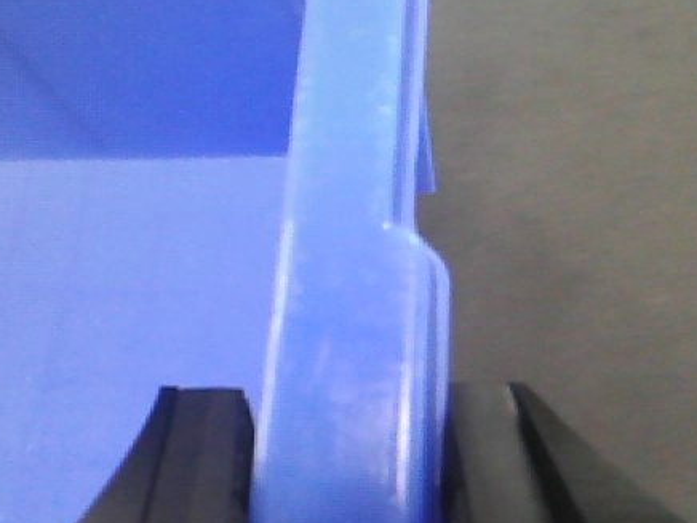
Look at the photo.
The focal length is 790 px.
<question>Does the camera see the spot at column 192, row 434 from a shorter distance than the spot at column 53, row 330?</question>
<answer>Yep.</answer>
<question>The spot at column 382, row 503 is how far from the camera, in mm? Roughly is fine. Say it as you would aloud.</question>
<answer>Ninety-three millimetres.</answer>
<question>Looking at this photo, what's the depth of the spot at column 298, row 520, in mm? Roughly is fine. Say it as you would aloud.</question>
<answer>Ninety-three millimetres.</answer>
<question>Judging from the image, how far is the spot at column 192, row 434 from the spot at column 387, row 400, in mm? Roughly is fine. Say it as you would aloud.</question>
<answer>Twenty-five millimetres.</answer>
